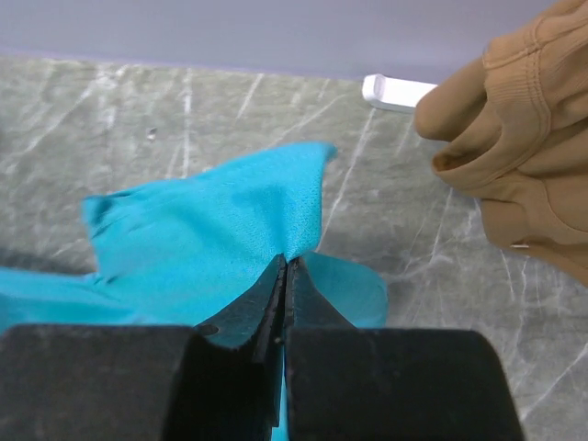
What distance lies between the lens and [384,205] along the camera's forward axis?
0.40 metres

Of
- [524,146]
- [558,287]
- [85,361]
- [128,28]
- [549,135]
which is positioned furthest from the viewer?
[128,28]

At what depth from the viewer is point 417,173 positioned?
402mm

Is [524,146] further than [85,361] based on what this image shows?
Yes

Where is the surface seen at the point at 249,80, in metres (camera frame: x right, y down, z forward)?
(-0.063, -0.168, 0.438)

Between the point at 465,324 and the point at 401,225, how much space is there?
0.12 m

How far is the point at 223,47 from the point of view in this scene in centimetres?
40.9

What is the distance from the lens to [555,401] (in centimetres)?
35.6

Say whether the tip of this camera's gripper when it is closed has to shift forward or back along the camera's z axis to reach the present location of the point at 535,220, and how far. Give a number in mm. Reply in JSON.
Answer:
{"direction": "forward", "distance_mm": 94}

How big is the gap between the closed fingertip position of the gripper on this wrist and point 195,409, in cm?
11.3

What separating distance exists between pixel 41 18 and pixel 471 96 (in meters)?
0.47

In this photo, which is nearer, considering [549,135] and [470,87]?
[549,135]

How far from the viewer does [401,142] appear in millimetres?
409

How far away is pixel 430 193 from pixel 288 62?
22.1 centimetres

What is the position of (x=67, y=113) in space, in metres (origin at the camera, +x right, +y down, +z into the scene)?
(-0.299, -0.134, 0.457)

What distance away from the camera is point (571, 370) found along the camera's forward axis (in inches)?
14.12

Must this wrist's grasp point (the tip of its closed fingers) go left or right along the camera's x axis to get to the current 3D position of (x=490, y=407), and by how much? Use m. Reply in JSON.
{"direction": "right", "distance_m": 0.021}

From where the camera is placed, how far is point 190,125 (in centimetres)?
43.7

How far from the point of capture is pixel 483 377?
31 mm

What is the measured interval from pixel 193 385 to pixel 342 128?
0.41 meters

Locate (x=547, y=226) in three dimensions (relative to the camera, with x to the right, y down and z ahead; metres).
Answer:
(0.161, 0.005, 0.234)

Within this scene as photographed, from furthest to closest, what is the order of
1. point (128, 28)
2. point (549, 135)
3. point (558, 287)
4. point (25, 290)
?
point (128, 28), point (558, 287), point (25, 290), point (549, 135)

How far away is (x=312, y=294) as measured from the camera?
100 mm

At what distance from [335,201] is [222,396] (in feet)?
1.20

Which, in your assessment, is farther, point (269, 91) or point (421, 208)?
point (269, 91)

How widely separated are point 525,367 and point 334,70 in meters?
0.38

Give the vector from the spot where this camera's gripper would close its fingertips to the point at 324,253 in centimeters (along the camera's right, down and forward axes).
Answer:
(3.1, 1.9, 24.9)
